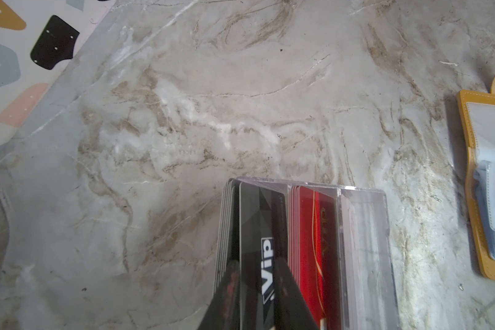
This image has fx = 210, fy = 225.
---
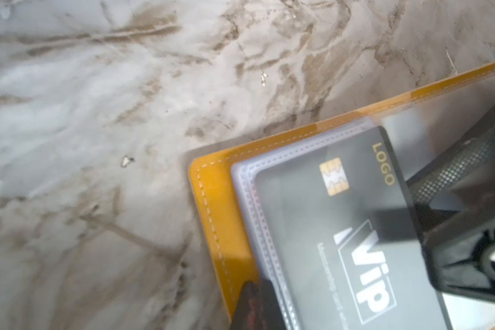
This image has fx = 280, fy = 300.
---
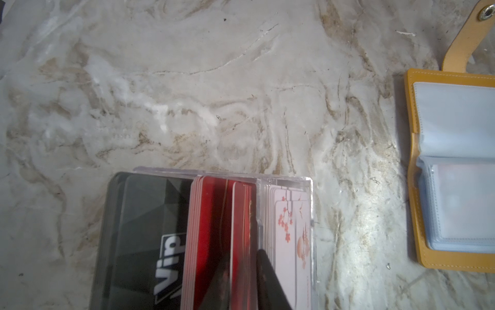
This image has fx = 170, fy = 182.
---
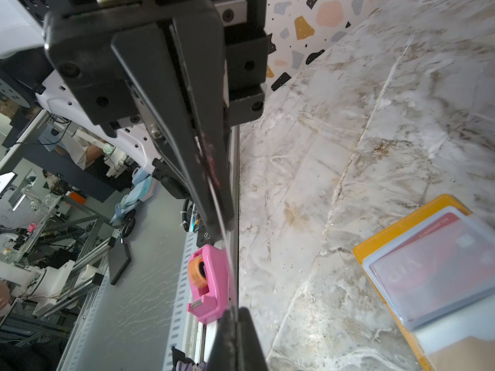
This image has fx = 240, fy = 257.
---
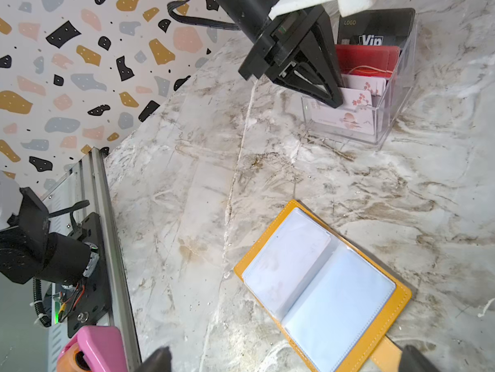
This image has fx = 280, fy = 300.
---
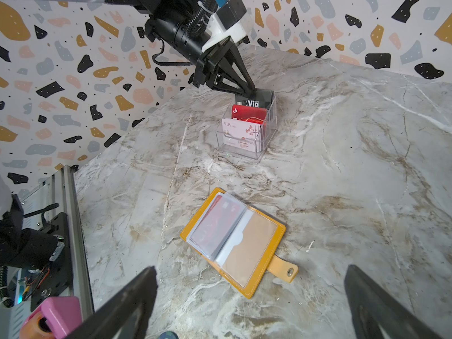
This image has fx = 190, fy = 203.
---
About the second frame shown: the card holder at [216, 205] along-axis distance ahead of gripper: 1.7 cm
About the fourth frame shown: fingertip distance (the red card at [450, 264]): 20.6 cm
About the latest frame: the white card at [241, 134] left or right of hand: Left
